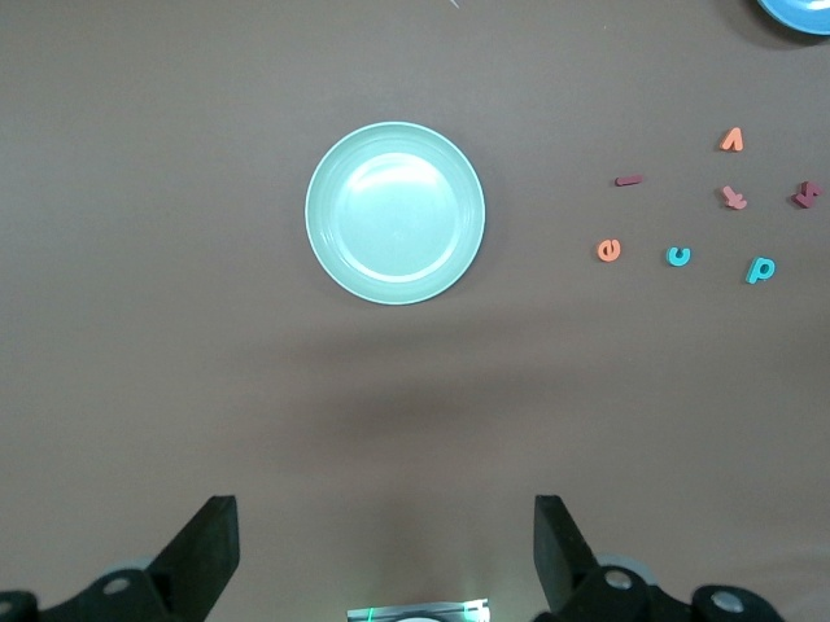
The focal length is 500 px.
In gripper-forward terms, how far away is the green plate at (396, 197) from the tips in centimeters? No need to be exact. Answer: 42 centimetres
